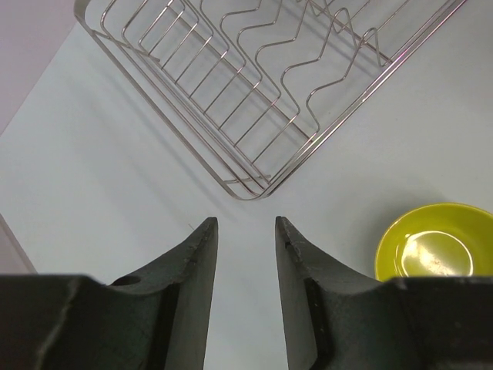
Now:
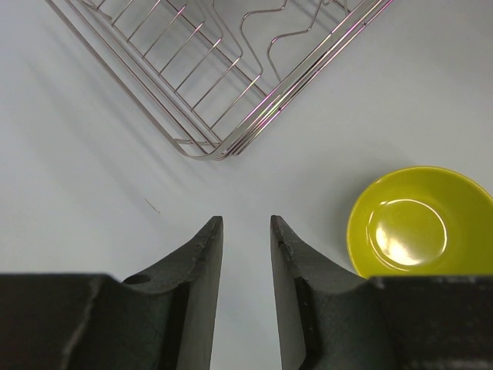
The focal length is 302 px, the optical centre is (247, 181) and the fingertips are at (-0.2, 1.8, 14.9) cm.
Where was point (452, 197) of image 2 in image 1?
[478, 231]
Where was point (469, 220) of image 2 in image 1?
out of view
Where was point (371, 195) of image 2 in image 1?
[400, 226]
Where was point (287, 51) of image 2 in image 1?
[323, 92]
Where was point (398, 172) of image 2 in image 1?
[426, 208]
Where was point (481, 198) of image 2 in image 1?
out of view
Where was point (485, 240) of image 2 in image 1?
out of view
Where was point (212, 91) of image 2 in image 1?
[253, 128]
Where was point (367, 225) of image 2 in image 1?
[395, 255]
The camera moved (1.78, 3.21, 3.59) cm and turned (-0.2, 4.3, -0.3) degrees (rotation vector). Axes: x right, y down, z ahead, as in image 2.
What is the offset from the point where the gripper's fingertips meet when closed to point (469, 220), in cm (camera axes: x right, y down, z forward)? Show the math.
In image 1: out of view, so can't triangulate
Depth by eye: about 23.8 cm
Right of the camera: about 17.9 cm
Down from the camera: about 3.3 cm
Offset = (right, down, depth) - fingertips = (17.9, 3.3, 23.8) - (-0.2, 1.8, 14.9) = (18.1, 1.5, 8.9) cm
Would closing now pinch that exact spot? no
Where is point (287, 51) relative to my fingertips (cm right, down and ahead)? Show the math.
In image 1: (323, 92)
Lens distortion: small
Without the rotation = (323, 92) rotated by (0.2, -4.3, 0.3) degrees = (300, 93)
Parallax in y = 93 - 51 = 42 px
Pixels from centre = 93 - 181 = -88 px
Depth = (focal length * move down - pixels from centre * move ahead) / parallax = (302 * 3.21 - (-88) * 3.59) / 42 = (969.42 - (-315.92)) / 42 = 1285.34 / 42 = 30.6 cm
Right of the camera = (x - centre x) * depth / focal length = (287 - 247) * 30.6 / 302 = 4.1 cm
Down from the camera = (y - centre y) * depth / focal length = (51 - 181) * 30.6 / 302 = -13.2 cm
Offset = (right, down, depth) - fingertips = (4.1, -13.2, 30.6) - (-0.2, 1.8, 14.9) = (4.3, -15.0, 15.7) cm
Would closing now pinch that exact spot? no
